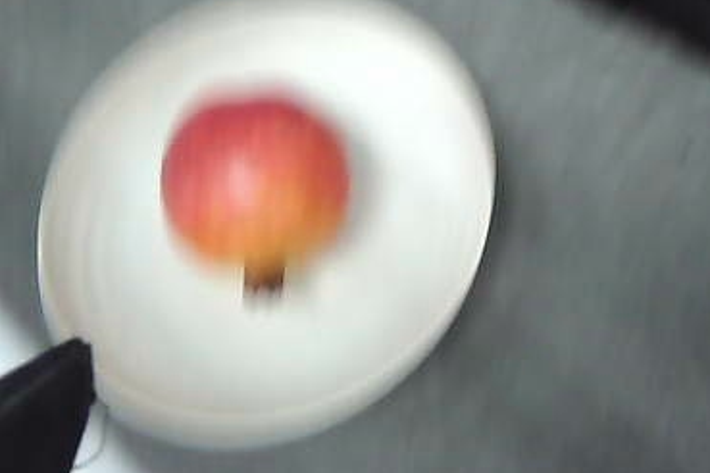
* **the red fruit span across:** 7.5 centimeters
